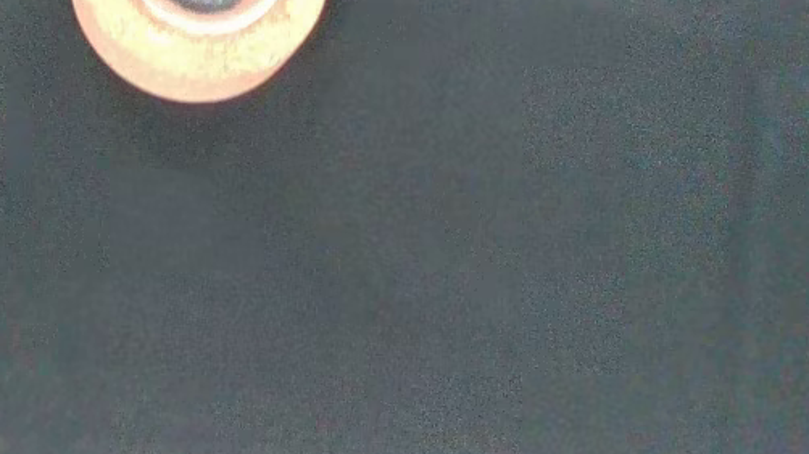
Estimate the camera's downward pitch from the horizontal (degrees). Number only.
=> 70
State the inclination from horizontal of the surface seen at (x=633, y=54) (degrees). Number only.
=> 0
